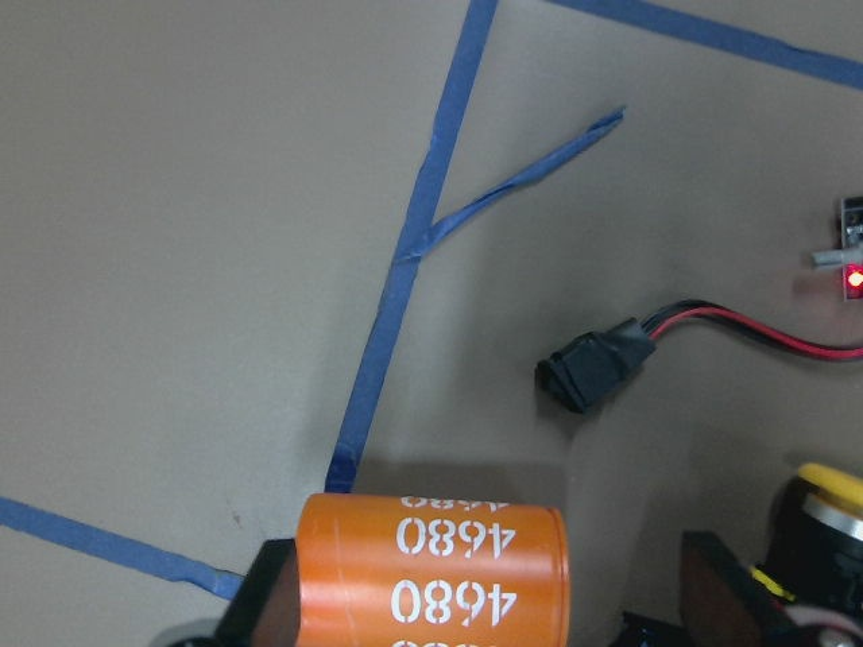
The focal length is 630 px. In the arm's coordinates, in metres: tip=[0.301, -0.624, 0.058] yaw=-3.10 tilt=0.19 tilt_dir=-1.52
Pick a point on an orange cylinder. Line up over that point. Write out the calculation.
Orange cylinder: pixel (432, 574)
Spot straight below the gripper: (480, 537)
Error right in the image ~ -0.014 m
Error up in the image ~ -0.008 m
Image right, in the arm's axes = (cos(yaw), sin(yaw)) = (cos(-3.10), sin(-3.10)) = (-0.999, -0.042)
Image up, in the arm's axes = (-sin(yaw), cos(yaw)) = (0.042, -0.999)
Move = error right * image right + error up * image up = -0.014 * (-0.999, -0.042) + (-0.008) * (0.042, -0.999) = (0.014, 0.009) m
Target = tip + move = (0.301, -0.624) + (0.014, 0.009) = (0.315, -0.615) m
Distance to move = sqrt(0.014**2 + 0.009**2) = 0.017 m
Lined up to begin with (within 0.02 m)? 0.017 < 0.02, so yes
